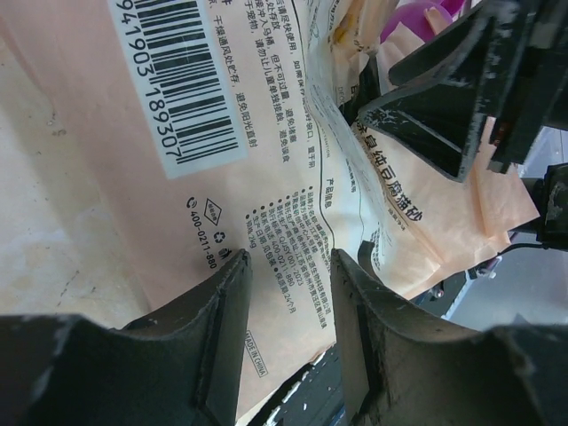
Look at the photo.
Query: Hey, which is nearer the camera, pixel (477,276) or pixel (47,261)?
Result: pixel (47,261)
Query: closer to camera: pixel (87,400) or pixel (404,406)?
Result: pixel (87,400)
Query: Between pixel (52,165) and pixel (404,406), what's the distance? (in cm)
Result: 17.4
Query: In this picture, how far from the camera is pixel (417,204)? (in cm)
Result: 24.2
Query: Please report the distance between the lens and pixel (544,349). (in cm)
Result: 3.2
